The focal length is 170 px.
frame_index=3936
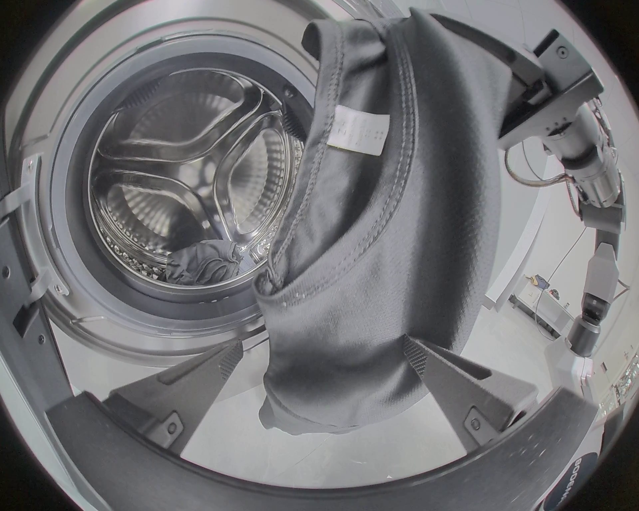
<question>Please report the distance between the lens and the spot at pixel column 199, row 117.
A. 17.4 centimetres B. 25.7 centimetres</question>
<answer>B</answer>
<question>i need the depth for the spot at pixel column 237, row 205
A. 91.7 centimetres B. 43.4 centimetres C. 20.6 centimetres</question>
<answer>B</answer>
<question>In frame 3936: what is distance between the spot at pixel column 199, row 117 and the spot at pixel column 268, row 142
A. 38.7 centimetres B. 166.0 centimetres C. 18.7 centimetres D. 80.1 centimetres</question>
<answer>C</answer>
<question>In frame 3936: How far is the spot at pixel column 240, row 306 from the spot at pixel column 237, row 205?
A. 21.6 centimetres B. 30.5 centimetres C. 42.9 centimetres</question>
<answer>B</answer>
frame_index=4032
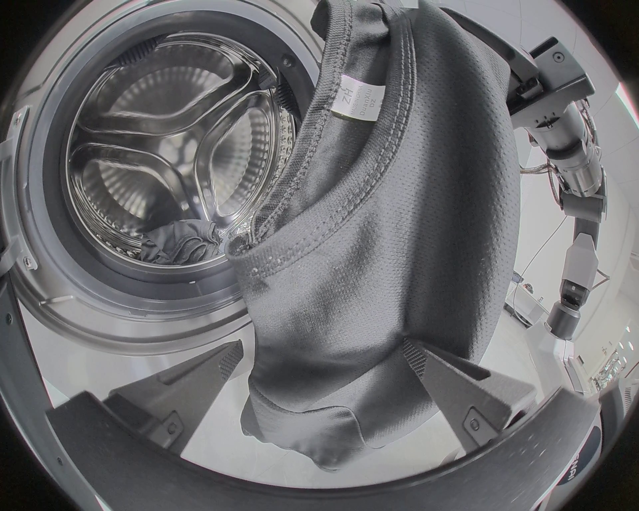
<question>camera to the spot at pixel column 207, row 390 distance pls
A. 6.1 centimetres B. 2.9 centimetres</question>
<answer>A</answer>
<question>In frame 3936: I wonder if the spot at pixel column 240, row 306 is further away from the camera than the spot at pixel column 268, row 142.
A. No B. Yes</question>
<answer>A</answer>
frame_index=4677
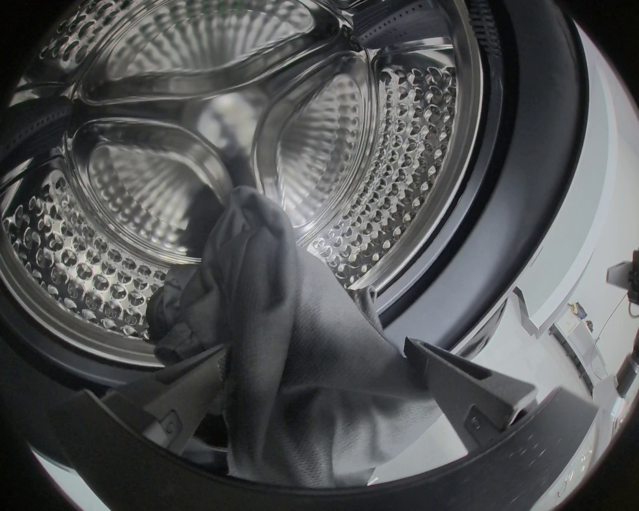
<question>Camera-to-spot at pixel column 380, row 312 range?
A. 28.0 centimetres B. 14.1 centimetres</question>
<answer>B</answer>
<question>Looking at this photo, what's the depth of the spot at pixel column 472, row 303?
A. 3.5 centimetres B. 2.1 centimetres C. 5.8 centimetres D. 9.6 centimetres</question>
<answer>D</answer>
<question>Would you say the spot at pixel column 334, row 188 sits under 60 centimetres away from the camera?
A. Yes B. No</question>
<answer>A</answer>
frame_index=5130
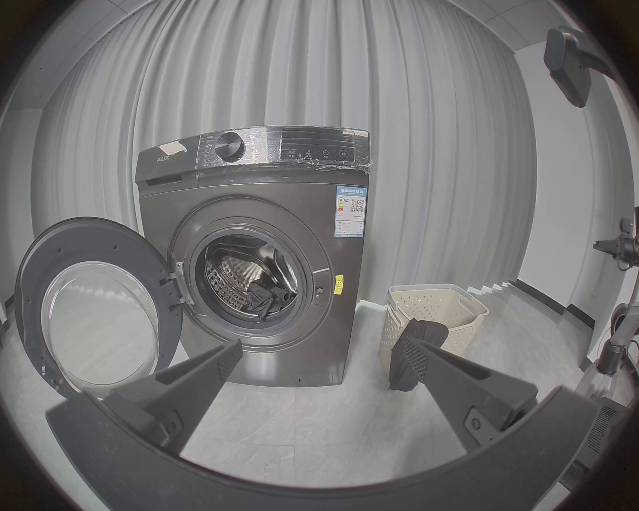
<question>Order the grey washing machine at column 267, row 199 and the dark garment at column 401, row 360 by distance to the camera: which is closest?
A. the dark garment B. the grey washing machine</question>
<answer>B</answer>
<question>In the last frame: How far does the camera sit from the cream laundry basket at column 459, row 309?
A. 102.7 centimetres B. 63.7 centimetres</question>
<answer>B</answer>
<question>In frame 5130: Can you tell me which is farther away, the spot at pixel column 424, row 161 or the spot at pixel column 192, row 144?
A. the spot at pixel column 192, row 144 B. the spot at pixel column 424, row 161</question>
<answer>B</answer>
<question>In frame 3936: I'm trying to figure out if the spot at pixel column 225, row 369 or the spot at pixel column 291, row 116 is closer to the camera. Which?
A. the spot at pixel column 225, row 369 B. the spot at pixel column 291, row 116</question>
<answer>A</answer>
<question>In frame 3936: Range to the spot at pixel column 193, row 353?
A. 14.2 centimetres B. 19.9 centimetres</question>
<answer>B</answer>
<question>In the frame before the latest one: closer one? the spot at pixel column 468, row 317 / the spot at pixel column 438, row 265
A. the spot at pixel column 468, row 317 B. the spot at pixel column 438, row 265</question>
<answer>A</answer>
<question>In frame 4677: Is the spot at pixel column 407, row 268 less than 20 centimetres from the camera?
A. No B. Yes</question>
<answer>B</answer>
